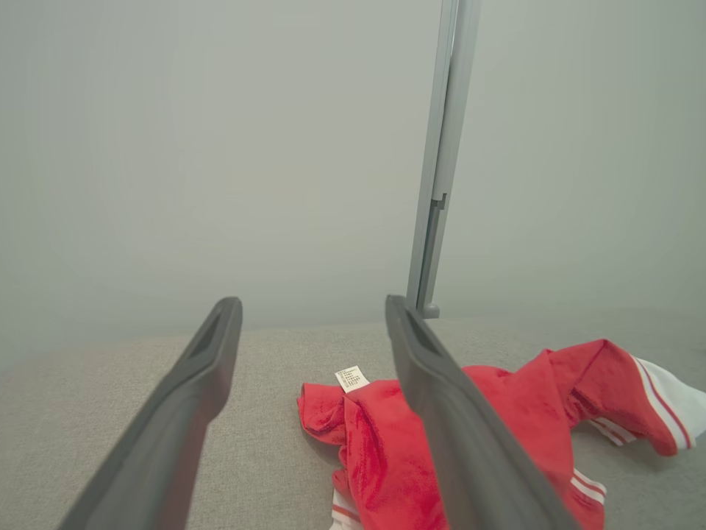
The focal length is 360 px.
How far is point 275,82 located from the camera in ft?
2.052

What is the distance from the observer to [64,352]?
0.435 meters

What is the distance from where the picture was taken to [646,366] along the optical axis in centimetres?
32.5

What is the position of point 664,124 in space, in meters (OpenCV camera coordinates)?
(0.689, -0.312, 0.846)

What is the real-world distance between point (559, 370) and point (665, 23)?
0.850 meters

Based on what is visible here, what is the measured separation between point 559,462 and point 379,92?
62.9 cm

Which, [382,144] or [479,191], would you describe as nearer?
[382,144]

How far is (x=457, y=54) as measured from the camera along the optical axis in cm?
70.0

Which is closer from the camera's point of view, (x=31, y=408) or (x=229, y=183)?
(x=31, y=408)

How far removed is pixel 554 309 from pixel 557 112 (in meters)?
0.478

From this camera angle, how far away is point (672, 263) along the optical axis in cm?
100.4

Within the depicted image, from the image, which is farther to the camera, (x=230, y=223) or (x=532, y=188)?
(x=532, y=188)

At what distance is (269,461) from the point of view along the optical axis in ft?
0.926

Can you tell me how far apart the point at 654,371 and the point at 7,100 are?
90.5cm

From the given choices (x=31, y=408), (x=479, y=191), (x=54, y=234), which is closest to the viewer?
(x=31, y=408)

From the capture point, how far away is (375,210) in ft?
2.479

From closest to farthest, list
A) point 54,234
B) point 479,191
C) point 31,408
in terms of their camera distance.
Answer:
point 31,408 → point 54,234 → point 479,191

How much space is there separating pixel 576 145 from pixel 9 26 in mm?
1052

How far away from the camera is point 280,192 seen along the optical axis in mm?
692

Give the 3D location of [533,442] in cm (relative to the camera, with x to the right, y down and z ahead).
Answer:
(13.1, 12.9, 26.5)

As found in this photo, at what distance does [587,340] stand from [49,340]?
0.944 metres

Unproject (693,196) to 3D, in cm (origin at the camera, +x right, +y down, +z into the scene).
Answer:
(83.6, -16.9, 93.7)

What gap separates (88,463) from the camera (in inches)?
10.50
